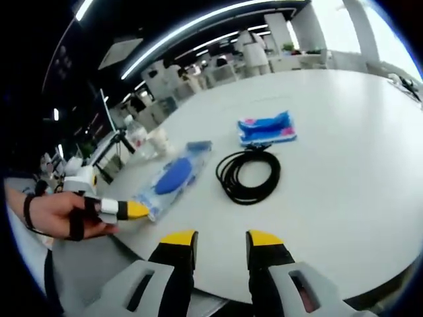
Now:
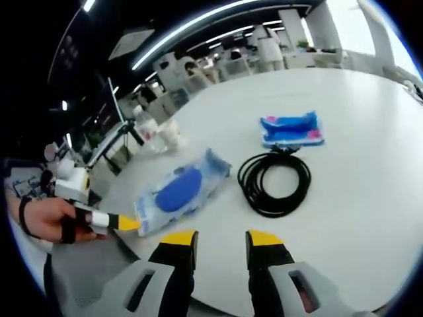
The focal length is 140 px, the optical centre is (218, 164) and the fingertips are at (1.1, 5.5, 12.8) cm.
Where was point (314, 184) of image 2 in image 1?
[286, 175]
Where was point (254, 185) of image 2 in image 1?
[230, 178]
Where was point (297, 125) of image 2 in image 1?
[271, 125]
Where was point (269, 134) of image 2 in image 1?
[246, 135]
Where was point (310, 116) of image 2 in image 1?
[282, 116]
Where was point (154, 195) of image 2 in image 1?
[153, 189]
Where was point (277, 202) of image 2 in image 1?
[250, 190]
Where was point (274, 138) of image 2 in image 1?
[251, 138]
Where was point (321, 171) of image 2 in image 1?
[292, 163]
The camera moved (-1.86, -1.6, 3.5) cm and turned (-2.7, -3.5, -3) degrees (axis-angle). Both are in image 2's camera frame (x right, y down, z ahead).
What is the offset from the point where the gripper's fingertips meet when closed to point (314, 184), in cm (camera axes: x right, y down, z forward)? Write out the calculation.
In image 1: (286, 175)
Lens distortion: too large to triangulate
Estimated depth ≈ 16.6 cm
Right of the camera ≈ 14.0 cm
Down from the camera ≈ 2.9 cm
From the fingertips = (right, down, depth) − fingertips = (14.0, 2.9, 16.6) − (1.1, 5.5, 12.8) = (12.9, -2.6, 3.8) cm
Between the fingers? no
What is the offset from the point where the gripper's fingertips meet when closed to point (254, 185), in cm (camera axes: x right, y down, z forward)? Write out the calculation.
In image 1: (230, 178)
Lens distortion: small
Corrected for the turn = (230, 178) rotated by (2.7, 3.5, 3) degrees = (238, 172)
Disparity in x = 238 − 254 = -16 px
Pixels from centre = 238 − 218 = 20 px
Depth = (focal length × move right − pixels from centre × move ahead) ÷ disparity = (140 × (-1.86) − 20 × 3.5) ÷ (-16) = (-260.4 − 70) ÷ (-16) = -330.4 ÷ (-16) = 20.6 cm
Right of the camera ≈ 5.5 cm
Down from the camera ≈ 3.1 cm
From the fingertips = (right, down, depth) − fingertips = (5.5, 3.1, 20.6) − (1.1, 5.5, 12.8) = (4.4, -2.4, 7.8) cm
Between the fingers? no
